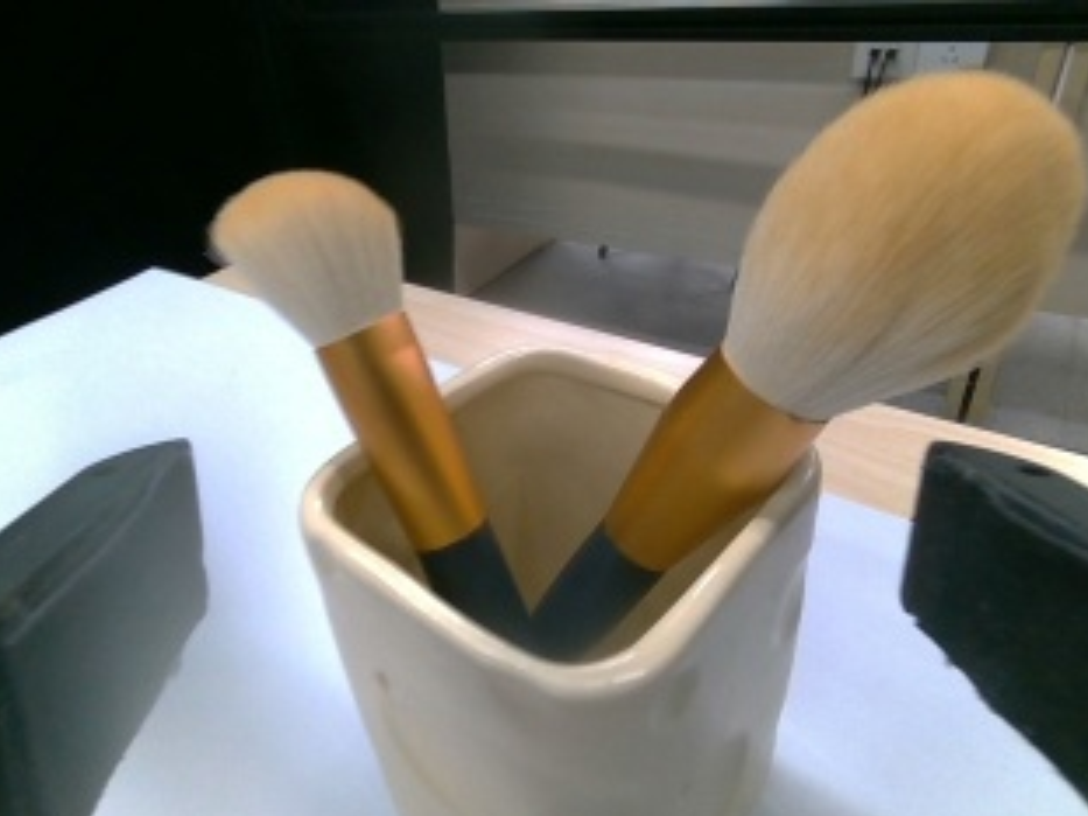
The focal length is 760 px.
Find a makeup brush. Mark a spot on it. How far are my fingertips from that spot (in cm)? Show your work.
Where the fingertips would meet: pixel (545, 463), depth ≈ 11.2 cm
Makeup brush: pixel (911, 232), depth ≈ 10.2 cm
Ahead = object depth - fingertip depth = 10.2 - 11.2 = -1.0 cm
Right of the fingertips ≈ 4.8 cm
Down from the fingertips ≈ -3.1 cm
Straight-line distance = √(ahead² + right² + down²) = √((-1.0)² + 4.8² + (-3.1)²) = 5.8 cm
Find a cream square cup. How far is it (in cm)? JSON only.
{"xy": [606, 747], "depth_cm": 11.4}
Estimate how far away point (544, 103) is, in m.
1.50
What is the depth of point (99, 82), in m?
1.25
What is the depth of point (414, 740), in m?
0.15
